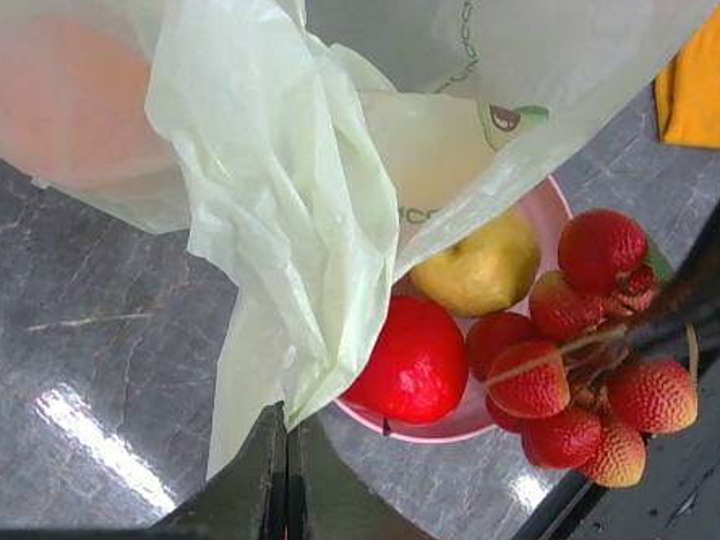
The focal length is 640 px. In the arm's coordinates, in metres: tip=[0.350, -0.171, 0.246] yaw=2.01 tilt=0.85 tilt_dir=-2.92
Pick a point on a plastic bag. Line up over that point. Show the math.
Plastic bag: pixel (162, 85)
Going straight down, the gripper lands at: (200, 349)
Offset right in the image ≈ -0.028 m
Offset up in the image ≈ 0.072 m
Image right, in the arm's axes = (cos(yaw), sin(yaw)) = (cos(2.01), sin(2.01)) = (-0.425, 0.905)
Image up, in the arm's axes = (-sin(yaw), cos(yaw)) = (-0.905, -0.425)
Move = offset right × image right + offset up × image up = -0.028 × (-0.425, 0.905) + 0.072 × (-0.905, -0.425) = (-0.053, -0.056) m
Goal = tip + move = (0.350, -0.171) + (-0.053, -0.056) = (0.297, -0.227) m
Length of the move = √((-0.053)² + (-0.056)²) = 0.077 m
Lined up before the move (within 0.02 m)? 0.077 ≥ 0.02, so no
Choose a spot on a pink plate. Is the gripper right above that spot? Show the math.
Pink plate: pixel (544, 205)
Going straight down, the gripper lands at: (200, 349)
Offset right in the image ≈ 0.217 m
Offset up in the image ≈ 0.089 m
Image right, in the arm's axes = (cos(yaw), sin(yaw)) = (cos(2.01), sin(2.01)) = (-0.425, 0.905)
Image up, in the arm's axes = (-sin(yaw), cos(yaw)) = (-0.905, -0.425)
Move = offset right × image right + offset up × image up = 0.217 × (-0.425, 0.905) + 0.089 × (-0.905, -0.425) = (-0.173, 0.159) m
Goal = tip + move = (0.350, -0.171) + (-0.173, 0.159) = (0.177, -0.012) m
Length of the move = √((-0.173)² + 0.159²) = 0.235 m
Lined up (within 0.02 m)? 0.235 ≥ 0.02, so no
